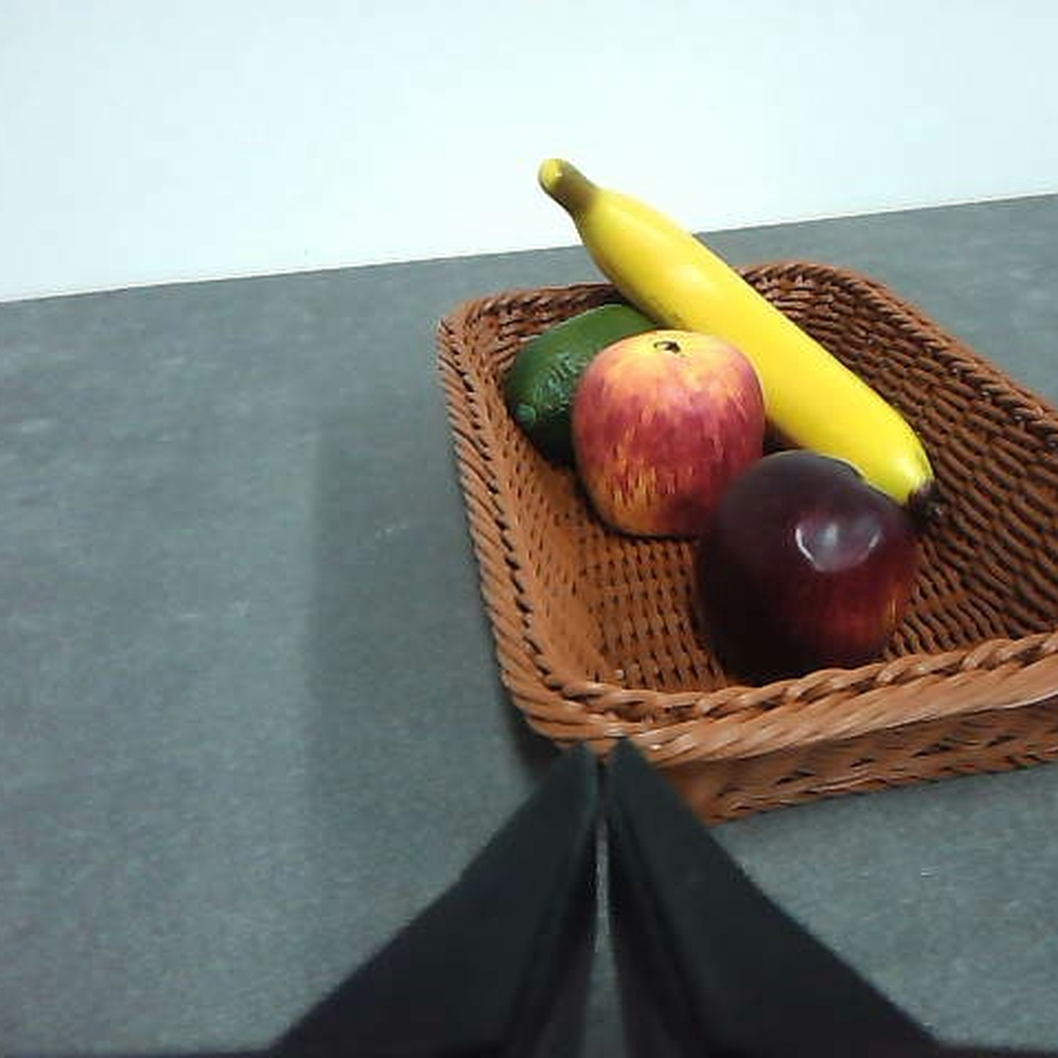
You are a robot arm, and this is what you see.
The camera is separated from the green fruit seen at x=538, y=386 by 0.39 m.
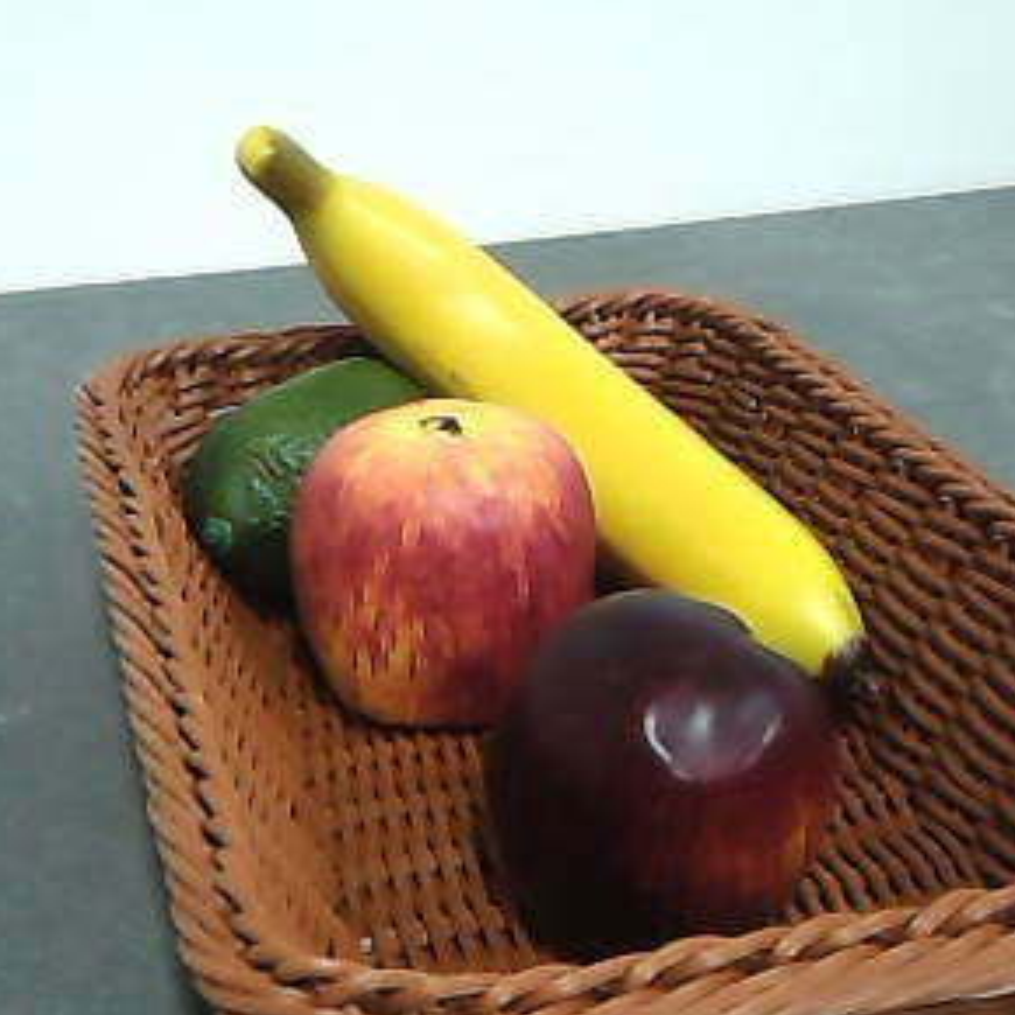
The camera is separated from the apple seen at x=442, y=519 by 0.33 m.
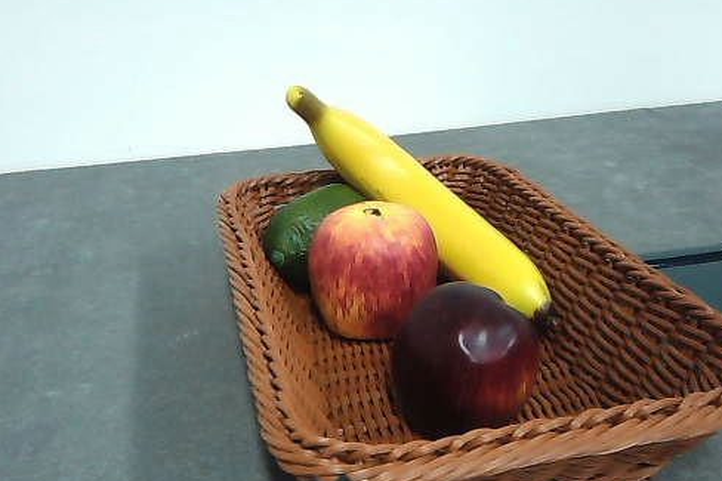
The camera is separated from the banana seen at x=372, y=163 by 0.41 m.
